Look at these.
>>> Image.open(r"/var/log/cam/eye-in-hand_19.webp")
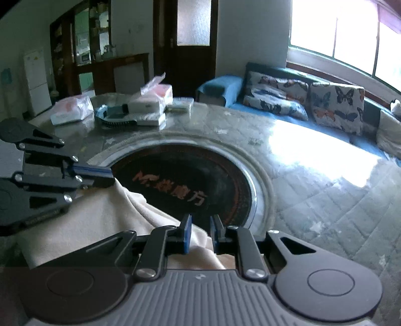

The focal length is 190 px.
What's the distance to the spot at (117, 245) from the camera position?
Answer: About 7.6 cm from the camera.
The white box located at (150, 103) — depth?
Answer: 40.9 cm.
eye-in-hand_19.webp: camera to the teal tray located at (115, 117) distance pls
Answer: 40.5 cm or so.
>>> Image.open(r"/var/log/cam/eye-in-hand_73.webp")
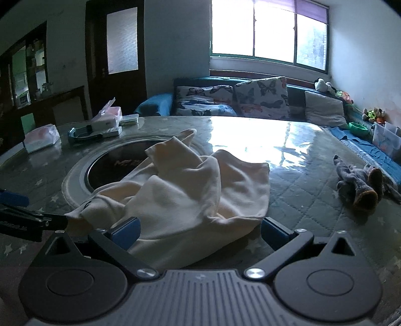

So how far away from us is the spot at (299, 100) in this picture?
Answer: Estimated at 160.7 cm.
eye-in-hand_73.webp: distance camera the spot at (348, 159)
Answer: About 47.5 cm from the camera.
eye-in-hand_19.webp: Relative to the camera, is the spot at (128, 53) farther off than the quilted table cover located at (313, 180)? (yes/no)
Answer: Yes.
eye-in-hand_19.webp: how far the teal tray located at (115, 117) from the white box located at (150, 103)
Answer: Roughly 9.4 cm.
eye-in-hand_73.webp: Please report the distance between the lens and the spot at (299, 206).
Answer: Close to 34.3 cm.
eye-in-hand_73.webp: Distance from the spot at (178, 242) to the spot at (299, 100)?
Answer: ~193.6 cm
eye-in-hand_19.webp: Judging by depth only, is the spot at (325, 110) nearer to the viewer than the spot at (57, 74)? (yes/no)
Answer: Yes.
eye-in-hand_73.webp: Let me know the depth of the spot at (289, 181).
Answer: Somewhere near 41.0 cm.
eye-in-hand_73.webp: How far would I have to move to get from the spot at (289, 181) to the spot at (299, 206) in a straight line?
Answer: roughly 8.3 cm
